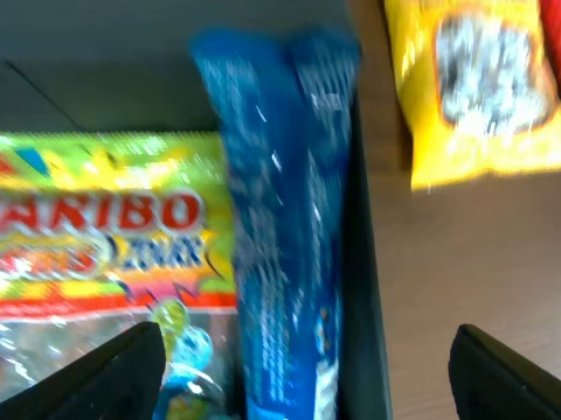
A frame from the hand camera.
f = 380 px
1. Suppose the yellow packet at column 484, row 112 gets carried past the blue packet at column 279, row 83 to its far side. Would it go right or left across the image?
left
2. To set a cup at the far left of the pair in the image, next to which object should it go, the yellow packet at column 484, row 112 or the blue packet at column 279, row 83?
the blue packet
3. Would a depth camera at this viewpoint give the yellow packet at column 484, row 112 a greater depth reading than the blue packet at column 279, row 83?
yes
